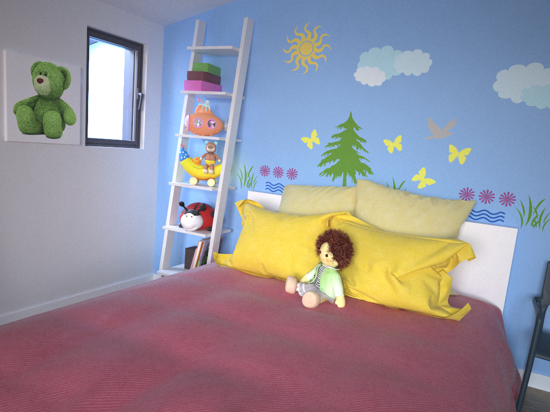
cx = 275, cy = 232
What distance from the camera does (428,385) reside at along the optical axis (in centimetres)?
139

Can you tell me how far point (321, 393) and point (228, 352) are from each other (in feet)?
1.09

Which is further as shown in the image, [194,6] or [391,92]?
[194,6]

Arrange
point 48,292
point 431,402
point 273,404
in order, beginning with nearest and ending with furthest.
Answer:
point 273,404 < point 431,402 < point 48,292

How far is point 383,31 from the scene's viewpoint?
8.51ft

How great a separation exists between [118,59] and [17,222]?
123 centimetres

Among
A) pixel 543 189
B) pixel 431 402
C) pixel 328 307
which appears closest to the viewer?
pixel 431 402

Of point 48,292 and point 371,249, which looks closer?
point 371,249

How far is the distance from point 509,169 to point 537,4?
2.55 feet

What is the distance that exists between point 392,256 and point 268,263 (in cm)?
60

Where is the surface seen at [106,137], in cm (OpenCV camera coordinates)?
(-109, -61, 306)

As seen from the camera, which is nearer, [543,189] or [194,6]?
[543,189]

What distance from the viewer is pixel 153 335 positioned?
1535 millimetres

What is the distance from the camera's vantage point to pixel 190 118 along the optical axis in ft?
9.61

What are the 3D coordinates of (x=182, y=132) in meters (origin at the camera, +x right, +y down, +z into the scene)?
(-0.59, -0.64, 3.07)

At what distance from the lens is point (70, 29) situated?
104 inches

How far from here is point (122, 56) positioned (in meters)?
3.07

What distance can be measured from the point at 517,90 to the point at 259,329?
174 centimetres

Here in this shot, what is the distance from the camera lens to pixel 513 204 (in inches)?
94.3

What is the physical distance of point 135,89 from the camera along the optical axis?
3207mm

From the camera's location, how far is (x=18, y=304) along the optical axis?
104 inches

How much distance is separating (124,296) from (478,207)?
1796mm

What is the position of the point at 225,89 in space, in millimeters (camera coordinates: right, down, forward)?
(-325, -934, 3106)
